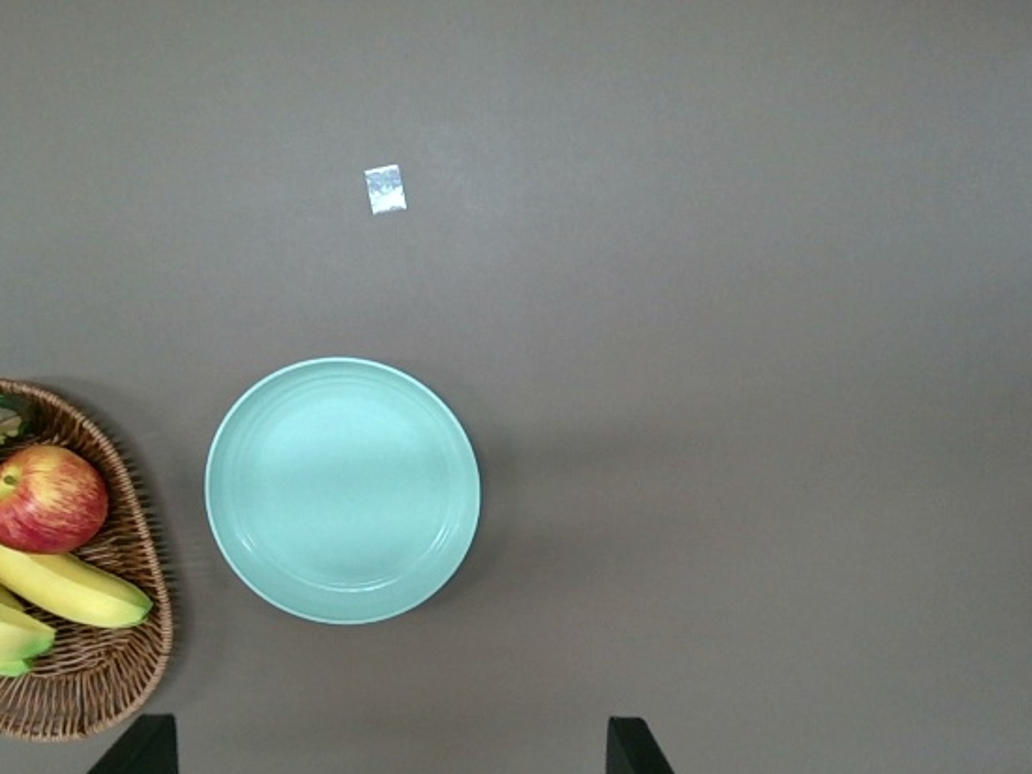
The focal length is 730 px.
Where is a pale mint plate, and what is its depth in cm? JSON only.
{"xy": [341, 469], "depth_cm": 53.8}
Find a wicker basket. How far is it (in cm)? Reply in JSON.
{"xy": [100, 673], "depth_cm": 56.7}
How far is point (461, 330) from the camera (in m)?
0.522
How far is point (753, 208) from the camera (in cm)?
50.4
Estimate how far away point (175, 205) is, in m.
0.505
